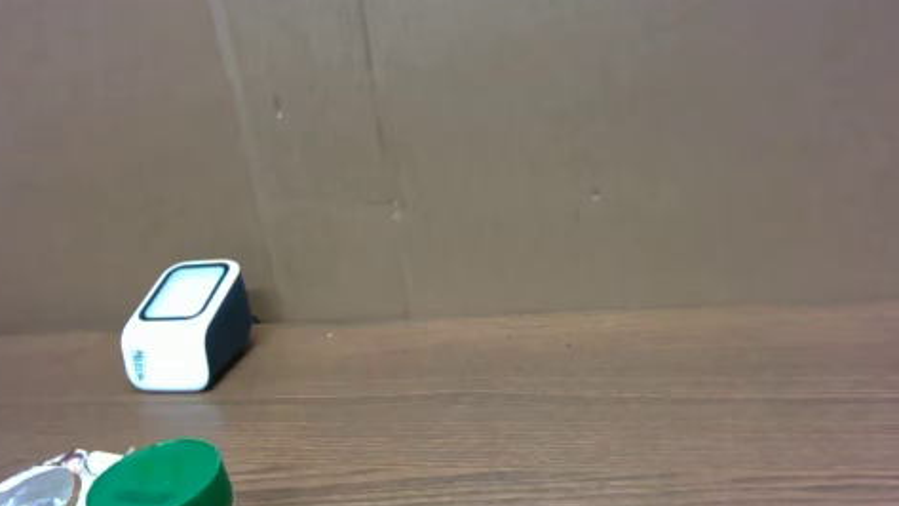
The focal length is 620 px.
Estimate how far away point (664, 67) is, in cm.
51.6
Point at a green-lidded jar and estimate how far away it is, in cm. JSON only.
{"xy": [158, 501], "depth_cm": 29.0}
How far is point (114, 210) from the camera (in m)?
0.70
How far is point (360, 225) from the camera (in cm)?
63.7
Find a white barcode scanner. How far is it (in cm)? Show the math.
Location: (185, 339)
Opposite edges: (126, 325), (249, 325)
Size in pixels = 249 − 126 = 123 px
Real size ≈ 11.5 cm
Distance from the camera = focal length × real size ÷ size in pixels = 620 × 11.5 ÷ 123 = 58.0 cm
